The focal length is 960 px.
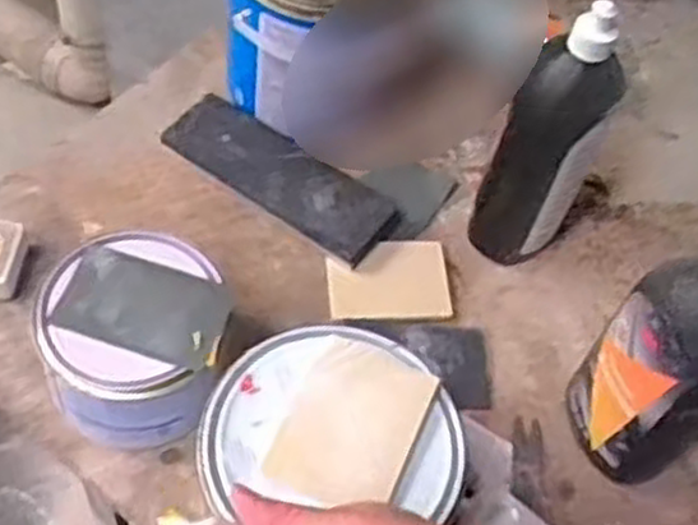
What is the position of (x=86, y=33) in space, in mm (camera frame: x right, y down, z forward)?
(-473, -411, 1721)

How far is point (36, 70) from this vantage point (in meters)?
1.95

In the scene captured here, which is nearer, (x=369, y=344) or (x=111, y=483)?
(x=369, y=344)

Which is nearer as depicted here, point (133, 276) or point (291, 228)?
point (133, 276)

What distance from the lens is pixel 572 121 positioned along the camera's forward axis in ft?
2.40

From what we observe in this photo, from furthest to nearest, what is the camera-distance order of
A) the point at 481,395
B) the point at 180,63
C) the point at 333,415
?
the point at 180,63, the point at 481,395, the point at 333,415

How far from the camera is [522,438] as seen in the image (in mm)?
761

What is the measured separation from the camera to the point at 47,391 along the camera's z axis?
73.7cm

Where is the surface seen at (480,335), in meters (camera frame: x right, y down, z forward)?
(0.110, 0.061, 0.807)

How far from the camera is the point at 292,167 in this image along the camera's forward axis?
2.905ft

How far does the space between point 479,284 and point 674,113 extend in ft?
1.08

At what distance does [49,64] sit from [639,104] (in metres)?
1.28

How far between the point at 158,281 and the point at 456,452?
25.2cm

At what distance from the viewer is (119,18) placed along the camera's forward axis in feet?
5.25

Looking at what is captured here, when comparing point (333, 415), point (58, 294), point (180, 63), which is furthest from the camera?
point (180, 63)

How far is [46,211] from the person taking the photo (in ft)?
2.76

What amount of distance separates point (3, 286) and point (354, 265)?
28.5cm

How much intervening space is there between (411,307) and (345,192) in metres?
0.12

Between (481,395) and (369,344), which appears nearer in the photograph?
(369,344)

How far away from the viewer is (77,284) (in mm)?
687

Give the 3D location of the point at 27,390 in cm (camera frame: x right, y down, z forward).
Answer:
(-24.6, 9.8, 73.8)

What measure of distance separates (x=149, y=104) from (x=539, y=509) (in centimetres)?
51.3

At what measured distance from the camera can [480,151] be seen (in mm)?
932
